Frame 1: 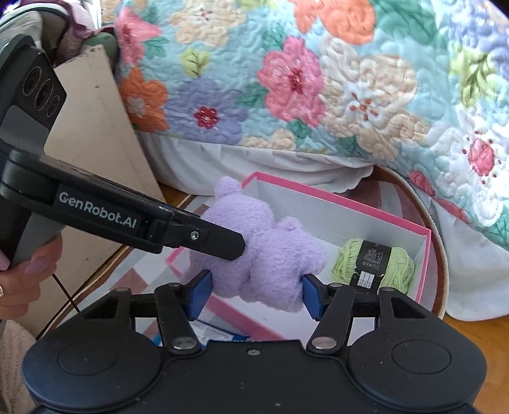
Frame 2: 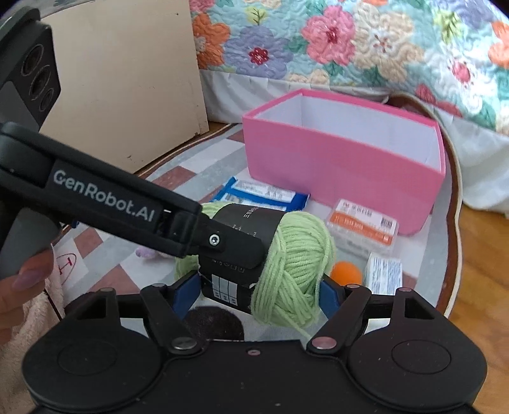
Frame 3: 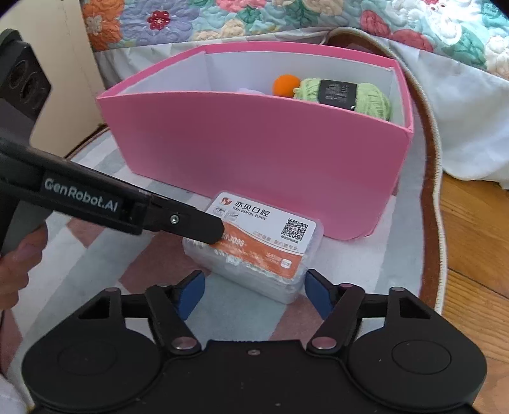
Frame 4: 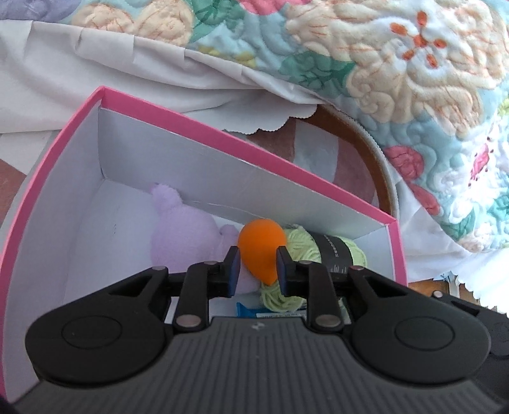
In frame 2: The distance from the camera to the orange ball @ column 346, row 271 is 9 inches.
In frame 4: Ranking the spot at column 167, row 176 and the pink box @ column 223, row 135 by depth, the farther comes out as the spot at column 167, row 176.
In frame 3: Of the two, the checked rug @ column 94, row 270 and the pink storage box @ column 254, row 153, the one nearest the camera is the pink storage box.
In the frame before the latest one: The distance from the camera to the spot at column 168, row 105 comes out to 6 inches.
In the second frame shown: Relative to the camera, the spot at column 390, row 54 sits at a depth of 12 inches.
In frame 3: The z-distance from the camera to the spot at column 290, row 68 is 11 inches.
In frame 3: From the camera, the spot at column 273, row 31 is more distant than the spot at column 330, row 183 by 6 inches.
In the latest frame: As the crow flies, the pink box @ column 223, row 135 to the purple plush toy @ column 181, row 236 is 3 inches.
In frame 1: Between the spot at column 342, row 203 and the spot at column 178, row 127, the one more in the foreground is the spot at column 342, row 203.
